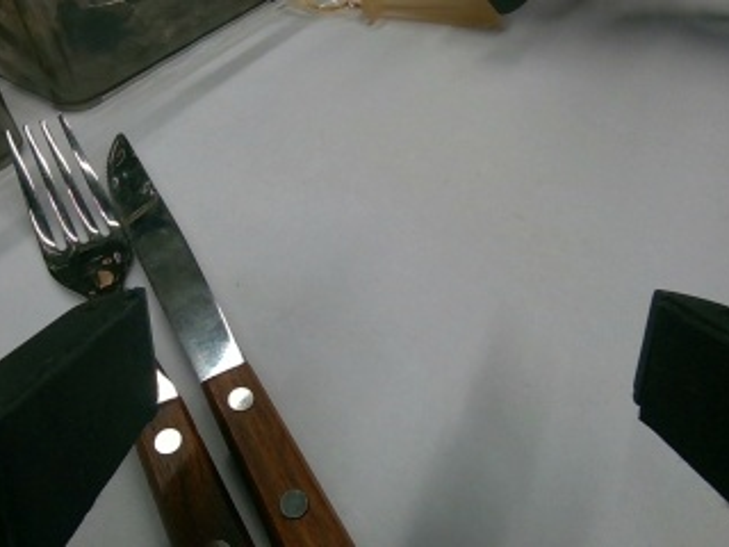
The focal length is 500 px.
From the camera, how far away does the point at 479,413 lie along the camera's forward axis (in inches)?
5.32

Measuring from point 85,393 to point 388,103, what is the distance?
0.19 meters

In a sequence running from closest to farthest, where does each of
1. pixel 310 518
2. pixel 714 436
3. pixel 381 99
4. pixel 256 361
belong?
pixel 714 436 < pixel 310 518 < pixel 256 361 < pixel 381 99

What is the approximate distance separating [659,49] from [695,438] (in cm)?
30.3

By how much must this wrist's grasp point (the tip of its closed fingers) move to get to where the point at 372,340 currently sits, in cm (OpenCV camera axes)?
(-0.4, 1.2, 3.1)

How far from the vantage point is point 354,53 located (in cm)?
24.8

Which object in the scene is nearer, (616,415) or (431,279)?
(616,415)

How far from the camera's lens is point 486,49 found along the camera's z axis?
270 millimetres

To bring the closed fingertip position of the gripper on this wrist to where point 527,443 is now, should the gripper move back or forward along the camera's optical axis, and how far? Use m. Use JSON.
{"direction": "forward", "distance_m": 0.018}

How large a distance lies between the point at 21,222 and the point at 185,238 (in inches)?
2.05

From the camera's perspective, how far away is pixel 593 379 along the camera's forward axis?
0.15 metres

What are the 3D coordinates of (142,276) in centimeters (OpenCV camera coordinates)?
(-6.7, 0.1, 14.7)

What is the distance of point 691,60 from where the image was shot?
0.29 meters

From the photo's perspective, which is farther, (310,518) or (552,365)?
(552,365)

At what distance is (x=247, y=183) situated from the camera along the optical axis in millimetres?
179

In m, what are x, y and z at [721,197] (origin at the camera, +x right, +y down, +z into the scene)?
(0.151, -0.032, 0.213)

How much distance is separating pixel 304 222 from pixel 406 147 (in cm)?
6.2

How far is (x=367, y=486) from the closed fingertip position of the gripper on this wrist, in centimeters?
4.5

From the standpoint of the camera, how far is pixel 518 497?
0.12 metres

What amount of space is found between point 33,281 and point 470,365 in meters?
0.13

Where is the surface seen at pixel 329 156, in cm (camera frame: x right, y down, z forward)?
(-1.4, -4.6, 19.5)

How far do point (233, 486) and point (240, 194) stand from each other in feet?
0.33

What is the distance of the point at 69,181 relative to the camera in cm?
15.7

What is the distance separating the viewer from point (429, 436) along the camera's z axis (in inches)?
5.08

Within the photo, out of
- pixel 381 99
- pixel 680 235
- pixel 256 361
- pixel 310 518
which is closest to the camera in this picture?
pixel 310 518

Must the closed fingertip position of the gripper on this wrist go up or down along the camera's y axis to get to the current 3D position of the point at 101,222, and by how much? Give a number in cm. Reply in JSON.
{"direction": "up", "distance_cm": 2.4}

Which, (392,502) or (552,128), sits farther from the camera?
(552,128)
